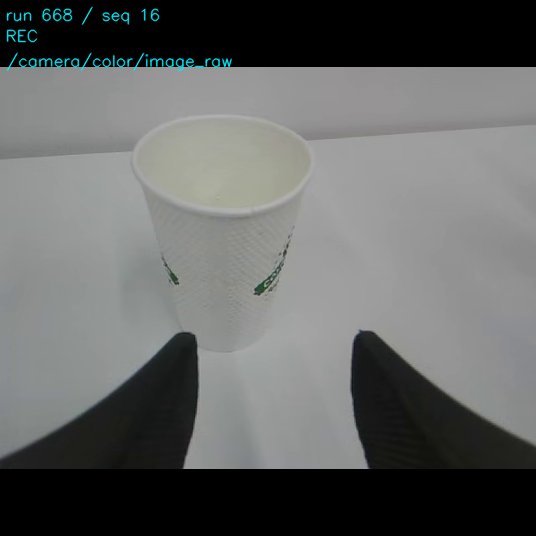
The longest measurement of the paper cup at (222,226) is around 11.1 cm.
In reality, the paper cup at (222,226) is 7.1 cm wide.
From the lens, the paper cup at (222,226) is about 16.4 cm away.
